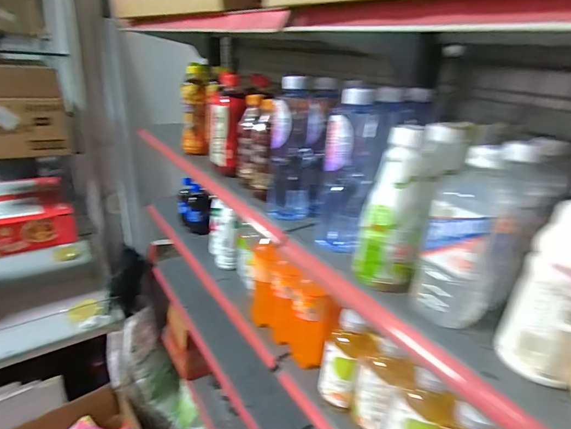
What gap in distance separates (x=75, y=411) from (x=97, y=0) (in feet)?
5.166

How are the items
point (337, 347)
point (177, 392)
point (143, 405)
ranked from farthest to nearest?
point (177, 392) → point (143, 405) → point (337, 347)

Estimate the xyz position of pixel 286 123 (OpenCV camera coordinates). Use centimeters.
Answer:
(0.1, -14.5, 57.0)

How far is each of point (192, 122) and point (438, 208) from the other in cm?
72.7

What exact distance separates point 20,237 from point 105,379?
0.687 metres

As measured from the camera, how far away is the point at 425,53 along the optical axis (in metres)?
0.610

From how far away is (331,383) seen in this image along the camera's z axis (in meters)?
0.607

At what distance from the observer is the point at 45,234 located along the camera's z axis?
52.19 inches

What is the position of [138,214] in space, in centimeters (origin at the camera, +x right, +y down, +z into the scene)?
(-61.4, 0.0, 150.4)

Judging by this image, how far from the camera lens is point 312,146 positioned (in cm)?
61.4

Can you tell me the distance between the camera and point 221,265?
983 millimetres

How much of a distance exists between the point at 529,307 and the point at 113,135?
1.432 metres

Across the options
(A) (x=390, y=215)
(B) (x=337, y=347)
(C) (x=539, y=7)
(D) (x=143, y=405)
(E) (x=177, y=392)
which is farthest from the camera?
(E) (x=177, y=392)

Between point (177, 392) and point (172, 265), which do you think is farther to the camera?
point (177, 392)

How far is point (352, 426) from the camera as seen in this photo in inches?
23.60

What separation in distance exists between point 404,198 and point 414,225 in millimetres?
35

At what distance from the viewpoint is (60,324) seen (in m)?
1.380

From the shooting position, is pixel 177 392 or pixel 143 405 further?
pixel 177 392

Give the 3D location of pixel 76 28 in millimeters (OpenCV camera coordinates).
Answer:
(-708, -631, 1223)

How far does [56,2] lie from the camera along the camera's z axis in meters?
1.229

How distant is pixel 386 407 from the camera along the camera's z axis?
524 mm

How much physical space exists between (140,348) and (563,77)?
1607 mm

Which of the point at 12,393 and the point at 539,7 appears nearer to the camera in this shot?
the point at 539,7
